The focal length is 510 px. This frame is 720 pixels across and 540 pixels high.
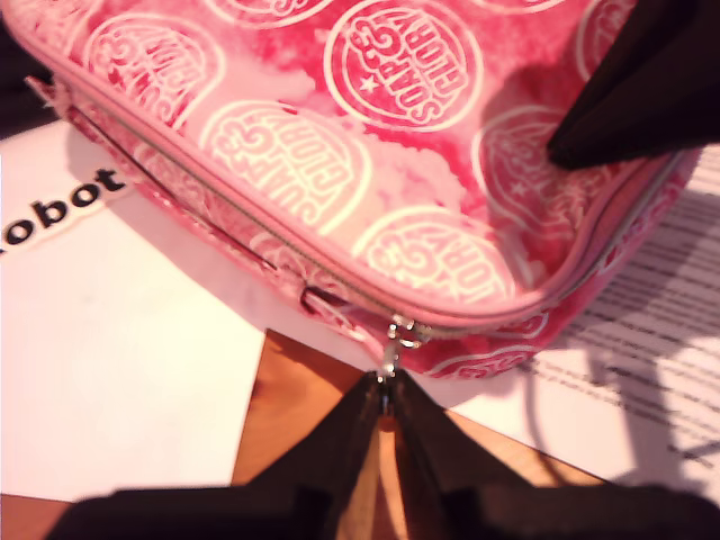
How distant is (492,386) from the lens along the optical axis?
0.652ft

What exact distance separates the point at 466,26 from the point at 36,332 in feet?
0.779

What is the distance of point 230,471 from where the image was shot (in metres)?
0.192

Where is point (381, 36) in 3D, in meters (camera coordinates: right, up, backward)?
(0.006, 0.107, -0.228)

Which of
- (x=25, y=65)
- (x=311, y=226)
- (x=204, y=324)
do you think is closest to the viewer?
(x=311, y=226)

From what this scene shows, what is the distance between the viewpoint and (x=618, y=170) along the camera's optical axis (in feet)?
0.420

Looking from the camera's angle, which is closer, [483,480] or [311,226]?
[483,480]

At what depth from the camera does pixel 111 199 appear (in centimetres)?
26.8

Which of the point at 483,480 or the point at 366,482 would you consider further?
the point at 366,482

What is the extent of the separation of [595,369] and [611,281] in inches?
1.62

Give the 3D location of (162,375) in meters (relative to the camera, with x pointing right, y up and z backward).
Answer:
(-0.086, -0.042, -0.215)

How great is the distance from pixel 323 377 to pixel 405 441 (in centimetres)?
10.7

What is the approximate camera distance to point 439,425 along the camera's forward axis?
99mm

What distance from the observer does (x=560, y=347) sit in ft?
0.668

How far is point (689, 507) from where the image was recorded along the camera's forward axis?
0.053m

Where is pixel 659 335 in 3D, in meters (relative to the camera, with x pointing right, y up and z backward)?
(0.116, -0.024, -0.203)

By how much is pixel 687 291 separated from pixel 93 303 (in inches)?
10.23

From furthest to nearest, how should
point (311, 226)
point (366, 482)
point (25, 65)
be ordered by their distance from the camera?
point (25, 65), point (311, 226), point (366, 482)

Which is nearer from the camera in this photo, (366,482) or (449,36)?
(366,482)

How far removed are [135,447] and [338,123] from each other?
152 mm

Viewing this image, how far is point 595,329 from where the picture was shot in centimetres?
20.6

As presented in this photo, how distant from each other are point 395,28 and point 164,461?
206 mm

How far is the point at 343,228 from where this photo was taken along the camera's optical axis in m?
0.183
